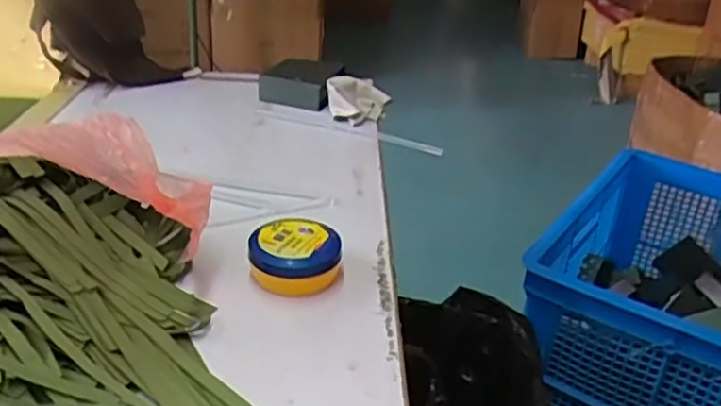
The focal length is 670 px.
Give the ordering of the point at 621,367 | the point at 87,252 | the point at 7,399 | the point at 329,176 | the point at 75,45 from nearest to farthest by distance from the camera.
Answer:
the point at 7,399
the point at 87,252
the point at 329,176
the point at 75,45
the point at 621,367

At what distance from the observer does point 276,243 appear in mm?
529

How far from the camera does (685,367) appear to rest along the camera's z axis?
92.9 cm

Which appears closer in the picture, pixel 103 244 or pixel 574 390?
pixel 103 244

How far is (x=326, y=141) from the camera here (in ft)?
2.606

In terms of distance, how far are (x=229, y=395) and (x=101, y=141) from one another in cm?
17.8

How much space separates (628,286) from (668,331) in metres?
0.360

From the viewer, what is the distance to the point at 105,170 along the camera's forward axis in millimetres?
415

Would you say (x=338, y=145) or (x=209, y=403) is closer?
(x=209, y=403)

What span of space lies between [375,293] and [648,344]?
1.921ft

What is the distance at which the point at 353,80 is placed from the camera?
87.5cm

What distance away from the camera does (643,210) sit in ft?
4.648

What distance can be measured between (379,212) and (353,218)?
31 mm

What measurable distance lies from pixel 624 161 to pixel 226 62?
5.997 feet

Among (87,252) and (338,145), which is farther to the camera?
(338,145)

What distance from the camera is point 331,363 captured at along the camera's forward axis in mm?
462

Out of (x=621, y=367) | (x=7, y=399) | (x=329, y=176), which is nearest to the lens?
(x=7, y=399)

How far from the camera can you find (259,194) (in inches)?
26.82

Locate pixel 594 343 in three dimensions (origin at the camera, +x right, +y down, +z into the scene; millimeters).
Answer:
(352, 211, 1015)

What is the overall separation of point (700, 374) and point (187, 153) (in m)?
0.739

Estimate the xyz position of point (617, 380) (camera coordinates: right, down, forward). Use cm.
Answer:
(38.4, 26.5, 100.4)

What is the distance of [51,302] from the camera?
0.465 meters

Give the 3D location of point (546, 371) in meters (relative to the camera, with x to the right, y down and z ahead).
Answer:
(0.296, 0.268, 1.071)
